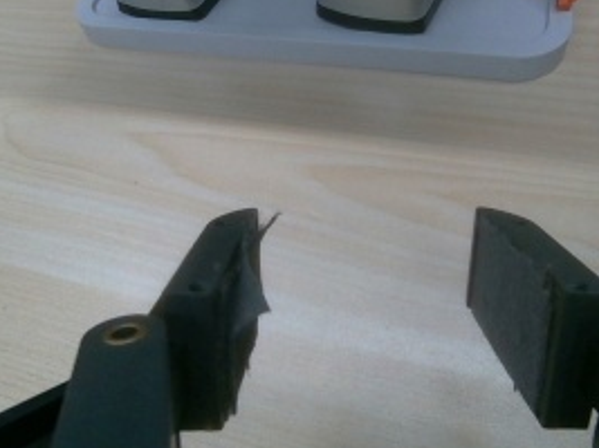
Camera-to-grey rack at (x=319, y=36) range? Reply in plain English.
Approximately 21.0 centimetres.
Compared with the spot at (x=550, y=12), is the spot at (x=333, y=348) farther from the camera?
Nope
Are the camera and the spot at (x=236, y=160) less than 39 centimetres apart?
Yep
